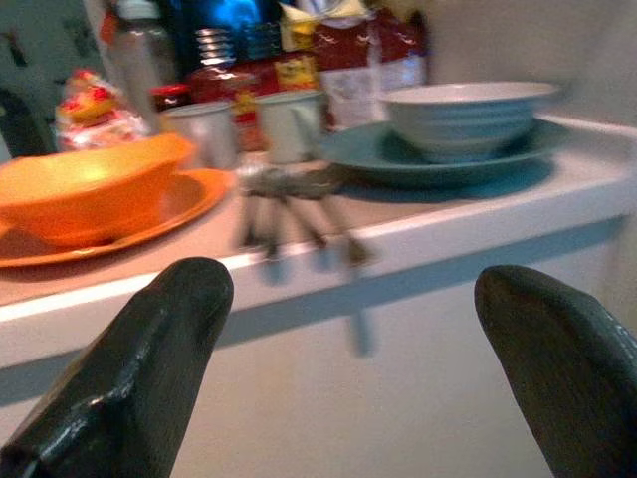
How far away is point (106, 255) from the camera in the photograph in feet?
1.02

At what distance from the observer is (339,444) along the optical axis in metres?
0.39

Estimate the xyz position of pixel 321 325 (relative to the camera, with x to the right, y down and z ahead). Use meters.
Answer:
(0.000, 0.066, 0.317)

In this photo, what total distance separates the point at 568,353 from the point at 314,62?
572 millimetres

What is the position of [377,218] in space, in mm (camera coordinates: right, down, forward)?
(41, -16, 303)

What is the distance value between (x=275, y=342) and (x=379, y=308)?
8.6cm

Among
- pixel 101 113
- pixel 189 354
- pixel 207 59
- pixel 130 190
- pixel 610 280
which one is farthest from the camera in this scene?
pixel 207 59

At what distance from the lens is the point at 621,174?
0.31 m

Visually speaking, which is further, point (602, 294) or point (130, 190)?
point (602, 294)

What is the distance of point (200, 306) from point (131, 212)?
253 mm

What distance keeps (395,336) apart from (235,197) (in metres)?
0.20

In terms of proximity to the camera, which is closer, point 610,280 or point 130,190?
point 130,190

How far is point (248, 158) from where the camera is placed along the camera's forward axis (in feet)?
1.82

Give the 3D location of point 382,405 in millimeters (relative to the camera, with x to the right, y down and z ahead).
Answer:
(56, 153, 374)

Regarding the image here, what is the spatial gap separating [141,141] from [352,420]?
0.35 m

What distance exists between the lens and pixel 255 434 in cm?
35.6

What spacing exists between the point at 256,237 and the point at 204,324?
0.714 ft

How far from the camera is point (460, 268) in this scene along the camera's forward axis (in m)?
0.32

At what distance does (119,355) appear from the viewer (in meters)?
0.06

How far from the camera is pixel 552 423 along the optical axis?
0.242 feet

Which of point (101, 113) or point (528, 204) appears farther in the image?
point (101, 113)

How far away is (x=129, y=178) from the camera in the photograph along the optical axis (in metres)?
0.28

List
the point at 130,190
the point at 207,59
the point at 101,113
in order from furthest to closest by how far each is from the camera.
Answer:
the point at 207,59 → the point at 101,113 → the point at 130,190
